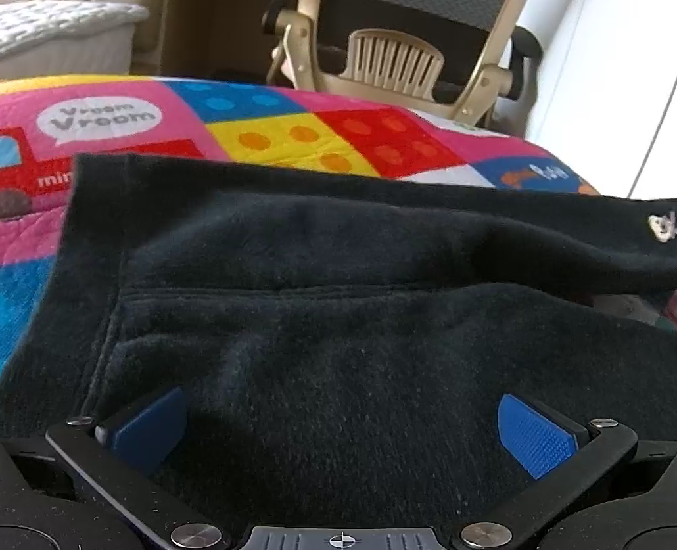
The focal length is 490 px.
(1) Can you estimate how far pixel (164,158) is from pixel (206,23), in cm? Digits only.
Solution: 143
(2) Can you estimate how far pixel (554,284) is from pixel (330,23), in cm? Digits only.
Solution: 87
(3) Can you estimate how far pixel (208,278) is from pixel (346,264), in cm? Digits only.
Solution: 6
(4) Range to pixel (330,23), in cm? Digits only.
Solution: 93
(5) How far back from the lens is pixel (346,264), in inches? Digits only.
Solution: 9
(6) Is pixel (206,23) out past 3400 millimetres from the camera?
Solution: No
